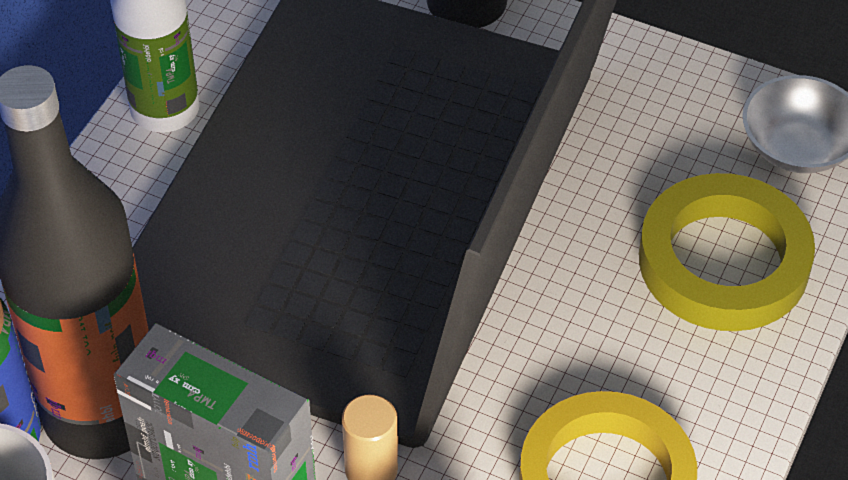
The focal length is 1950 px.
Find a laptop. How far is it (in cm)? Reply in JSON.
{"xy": [361, 199], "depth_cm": 131.7}
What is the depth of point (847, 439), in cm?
216.7
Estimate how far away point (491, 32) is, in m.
1.414
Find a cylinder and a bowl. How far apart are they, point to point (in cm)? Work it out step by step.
Cylinder: pixel (370, 439), depth ≈ 114.6 cm
Bowl: pixel (798, 123), depth ≈ 137.1 cm
Difference in the image plane ≈ 35.6 cm
Depth difference = 137.1 - 114.6 = 22.5 cm
Straight-line distance = sqrt(difference in the image plane^2 + depth difference^2) = sqrt(35.6^2 + 22.5^2) = 42.1 cm
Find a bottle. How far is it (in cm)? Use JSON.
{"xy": [66, 273], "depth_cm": 105.9}
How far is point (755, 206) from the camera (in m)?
1.305
